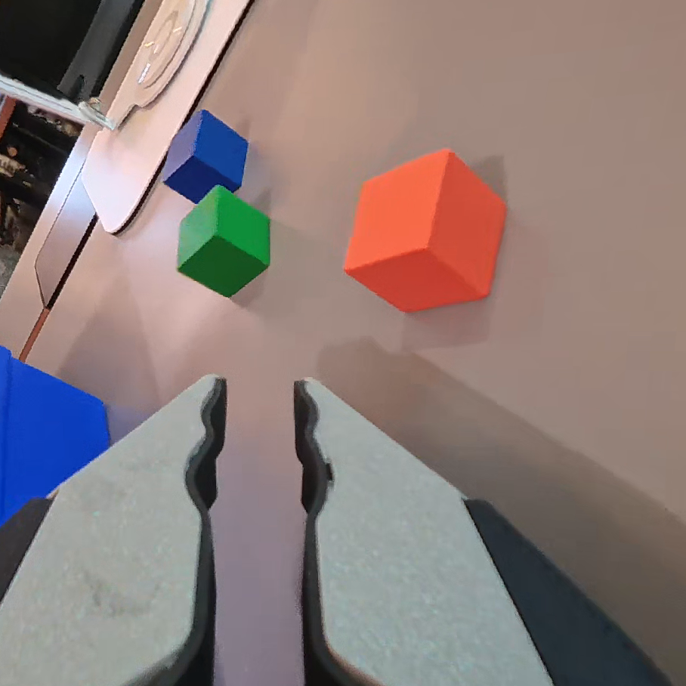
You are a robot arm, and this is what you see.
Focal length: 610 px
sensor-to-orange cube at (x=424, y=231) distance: 141 millimeters
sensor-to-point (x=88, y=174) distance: 462 millimeters
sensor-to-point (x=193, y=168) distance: 266 millimeters
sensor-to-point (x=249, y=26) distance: 339 millimeters
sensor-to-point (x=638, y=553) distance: 108 millimeters
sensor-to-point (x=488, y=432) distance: 138 millimeters
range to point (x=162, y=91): 394 millimeters
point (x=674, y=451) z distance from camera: 112 millimeters
